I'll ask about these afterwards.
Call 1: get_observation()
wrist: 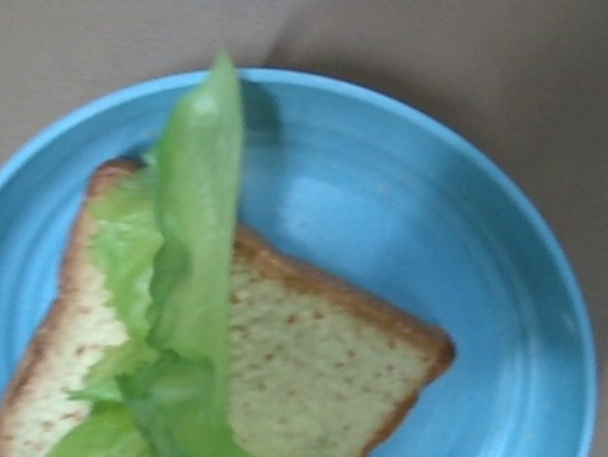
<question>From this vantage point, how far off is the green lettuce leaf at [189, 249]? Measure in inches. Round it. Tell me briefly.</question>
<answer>It's about 6 inches away.</answer>
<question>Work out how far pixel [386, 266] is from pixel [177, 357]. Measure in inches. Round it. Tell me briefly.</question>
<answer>Around 3 inches, point to point.</answer>
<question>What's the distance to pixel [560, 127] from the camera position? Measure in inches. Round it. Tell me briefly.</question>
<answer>7 inches, roughly.</answer>
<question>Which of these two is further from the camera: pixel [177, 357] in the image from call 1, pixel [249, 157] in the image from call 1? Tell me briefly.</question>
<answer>Pixel [249, 157] in the image from call 1 sits farther back.</answer>
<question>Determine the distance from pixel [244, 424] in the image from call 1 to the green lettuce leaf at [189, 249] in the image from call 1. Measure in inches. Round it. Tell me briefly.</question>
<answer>The distance is about 3 inches.</answer>
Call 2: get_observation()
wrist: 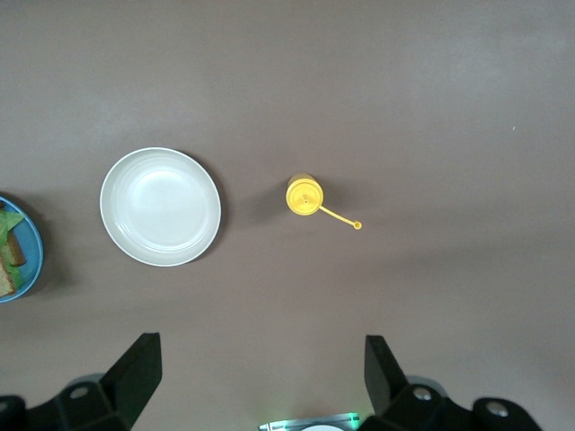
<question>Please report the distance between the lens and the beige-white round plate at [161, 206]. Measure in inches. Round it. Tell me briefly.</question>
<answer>The camera is 23 inches from the beige-white round plate at [161, 206].</answer>
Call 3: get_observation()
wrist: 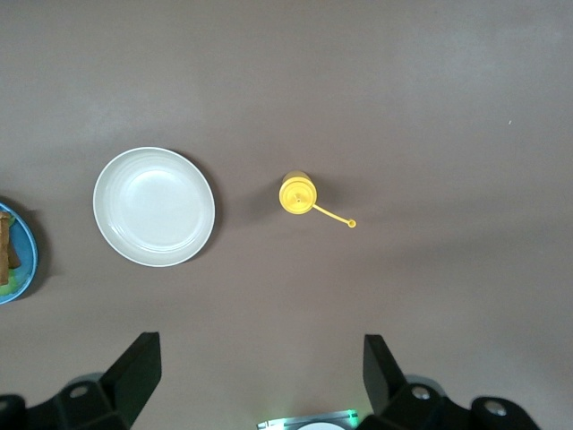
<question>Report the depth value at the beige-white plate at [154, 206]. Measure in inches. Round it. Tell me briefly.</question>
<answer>About 23 inches from the camera.</answer>
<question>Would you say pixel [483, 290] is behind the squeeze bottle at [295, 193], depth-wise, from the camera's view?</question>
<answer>yep</answer>
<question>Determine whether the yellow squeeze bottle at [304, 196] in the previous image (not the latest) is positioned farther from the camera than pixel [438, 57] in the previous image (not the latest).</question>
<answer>nope</answer>
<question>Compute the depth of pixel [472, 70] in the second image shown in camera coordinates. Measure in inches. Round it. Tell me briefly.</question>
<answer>I'd estimate 22 inches.</answer>
